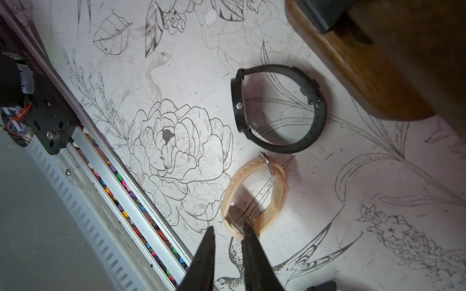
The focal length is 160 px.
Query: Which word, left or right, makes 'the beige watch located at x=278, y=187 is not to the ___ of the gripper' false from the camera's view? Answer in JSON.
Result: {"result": "right"}
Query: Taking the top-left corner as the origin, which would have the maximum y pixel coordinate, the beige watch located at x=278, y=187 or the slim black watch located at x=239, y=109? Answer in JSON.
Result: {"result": "the beige watch"}
